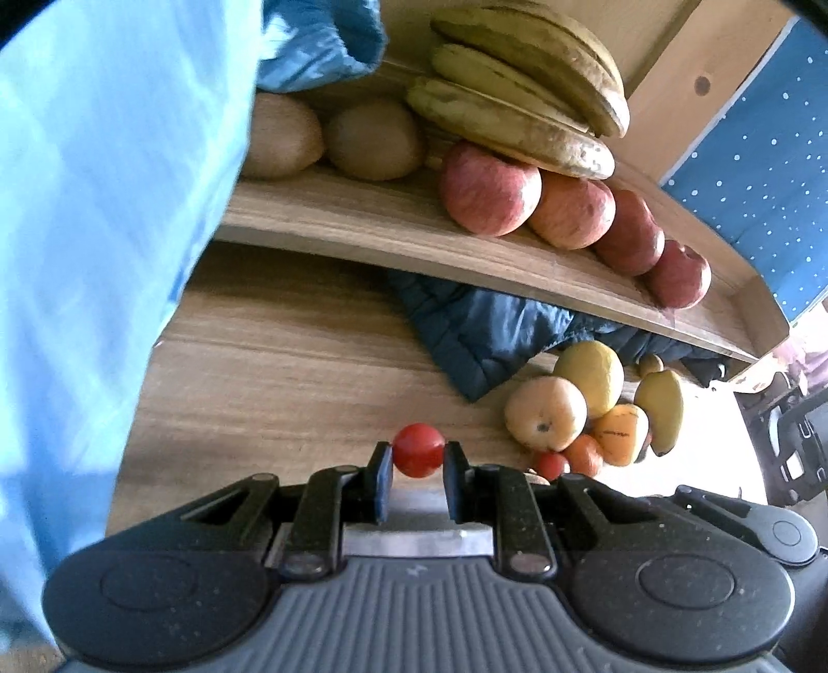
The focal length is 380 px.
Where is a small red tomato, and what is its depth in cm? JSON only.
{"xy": [418, 449], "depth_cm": 12.8}
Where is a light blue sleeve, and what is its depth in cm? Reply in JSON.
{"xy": [104, 233], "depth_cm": 9.3}
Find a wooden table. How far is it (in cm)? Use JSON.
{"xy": [290, 383], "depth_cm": 20.7}
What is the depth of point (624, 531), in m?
0.06
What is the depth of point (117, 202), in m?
0.09
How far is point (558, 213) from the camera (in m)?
0.23
